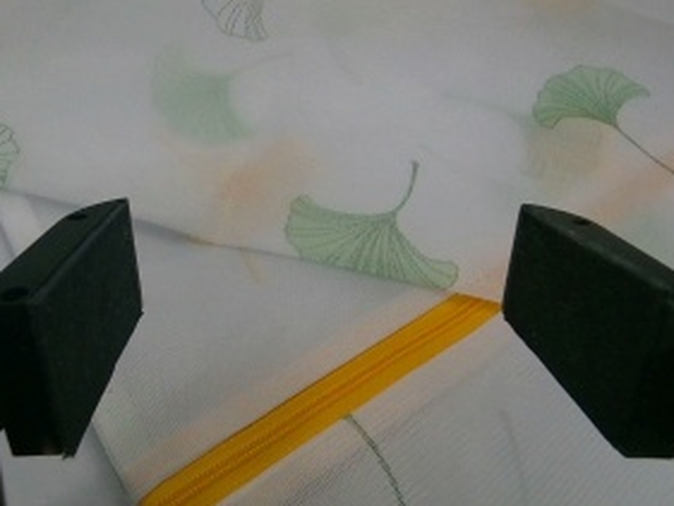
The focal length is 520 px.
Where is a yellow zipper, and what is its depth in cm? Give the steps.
Position in the image: (233, 464)
Edges: (305, 390), (330, 425)
Apparent size = √((330 - 305)² + (425 - 390)²) = 43 px
True size ≈ 1.1 cm
Depth = focal length × true size / apparent size = 520 × 1.1 / 43 = 13.3 cm
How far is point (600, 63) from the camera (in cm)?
23.3
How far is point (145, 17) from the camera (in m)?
0.236
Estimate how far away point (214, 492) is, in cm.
12.9
